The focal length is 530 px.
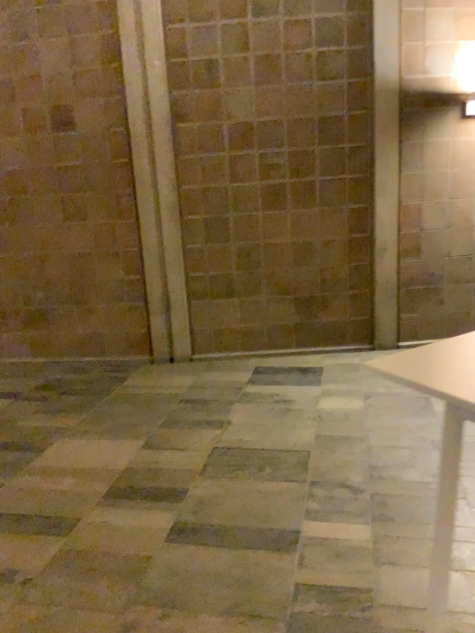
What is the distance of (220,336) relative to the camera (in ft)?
15.9

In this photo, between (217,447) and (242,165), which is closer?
(217,447)

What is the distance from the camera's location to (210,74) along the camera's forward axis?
4.35m

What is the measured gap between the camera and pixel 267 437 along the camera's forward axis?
3.30m

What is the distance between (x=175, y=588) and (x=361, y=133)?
374 centimetres

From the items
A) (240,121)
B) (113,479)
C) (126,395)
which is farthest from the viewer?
(240,121)

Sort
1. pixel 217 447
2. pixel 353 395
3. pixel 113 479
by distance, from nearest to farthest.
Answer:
pixel 113 479 < pixel 217 447 < pixel 353 395

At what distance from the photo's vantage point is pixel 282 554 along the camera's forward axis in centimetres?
221

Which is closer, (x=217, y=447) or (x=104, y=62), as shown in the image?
(x=217, y=447)

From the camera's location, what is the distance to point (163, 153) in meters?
4.46

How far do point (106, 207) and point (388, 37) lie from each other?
2.75 metres

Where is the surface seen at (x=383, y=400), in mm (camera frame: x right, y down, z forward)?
(1039, 643, 3711)

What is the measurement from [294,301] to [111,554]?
9.62 ft

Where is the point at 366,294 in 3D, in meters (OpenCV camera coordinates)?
(1.17, -0.14, 4.74)

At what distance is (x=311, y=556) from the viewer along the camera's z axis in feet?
7.18

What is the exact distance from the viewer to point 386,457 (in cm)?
293

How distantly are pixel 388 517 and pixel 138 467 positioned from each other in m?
1.40

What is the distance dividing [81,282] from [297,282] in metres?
1.97

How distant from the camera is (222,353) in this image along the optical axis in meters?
4.93

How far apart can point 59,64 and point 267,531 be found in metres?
4.05

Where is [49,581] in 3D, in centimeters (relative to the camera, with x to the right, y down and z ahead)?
(-76, 111, 214)

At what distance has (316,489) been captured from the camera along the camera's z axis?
267cm

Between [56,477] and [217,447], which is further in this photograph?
[217,447]
